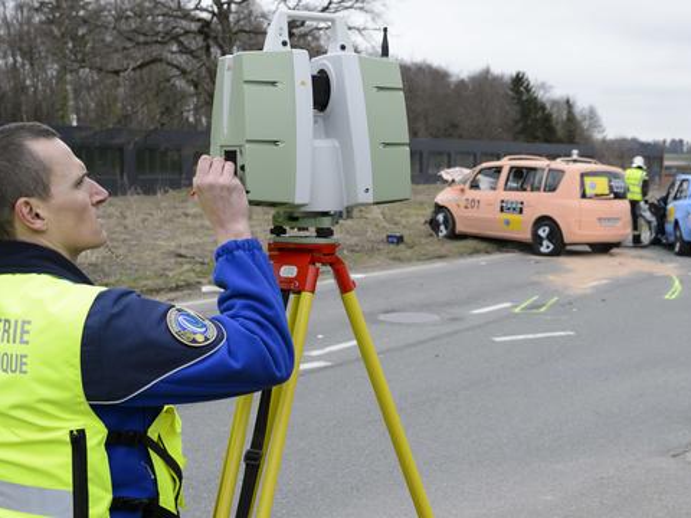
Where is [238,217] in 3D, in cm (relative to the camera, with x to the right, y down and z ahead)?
(-25, -9, 199)

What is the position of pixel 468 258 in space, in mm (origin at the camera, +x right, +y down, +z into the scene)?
(2255, -13, 15874)

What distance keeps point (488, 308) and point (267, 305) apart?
8799mm

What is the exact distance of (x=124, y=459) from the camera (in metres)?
1.76

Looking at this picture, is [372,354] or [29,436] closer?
[29,436]

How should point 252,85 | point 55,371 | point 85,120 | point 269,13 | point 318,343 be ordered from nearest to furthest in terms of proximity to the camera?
point 55,371 → point 252,85 → point 318,343 → point 269,13 → point 85,120

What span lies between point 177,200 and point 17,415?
22.9 m

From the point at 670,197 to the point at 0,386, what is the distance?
1761cm

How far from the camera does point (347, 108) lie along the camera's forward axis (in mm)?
2700

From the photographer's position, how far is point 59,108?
2228 inches

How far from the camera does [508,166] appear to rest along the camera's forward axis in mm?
16961

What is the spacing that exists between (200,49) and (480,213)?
1912 cm

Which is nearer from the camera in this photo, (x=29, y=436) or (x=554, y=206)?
(x=29, y=436)

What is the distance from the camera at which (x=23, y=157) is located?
5.82 ft

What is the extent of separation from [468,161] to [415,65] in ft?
61.8

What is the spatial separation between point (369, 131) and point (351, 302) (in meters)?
0.59

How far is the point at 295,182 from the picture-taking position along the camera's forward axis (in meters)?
2.59

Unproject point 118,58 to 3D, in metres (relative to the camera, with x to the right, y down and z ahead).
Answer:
(-8.41, -7.46, 32.49)

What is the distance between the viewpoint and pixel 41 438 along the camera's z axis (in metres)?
1.68

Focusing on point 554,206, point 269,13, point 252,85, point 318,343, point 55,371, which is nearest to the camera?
point 55,371

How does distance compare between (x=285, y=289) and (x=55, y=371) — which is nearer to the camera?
(x=55, y=371)

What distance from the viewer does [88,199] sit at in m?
1.88

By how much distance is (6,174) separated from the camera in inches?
69.0
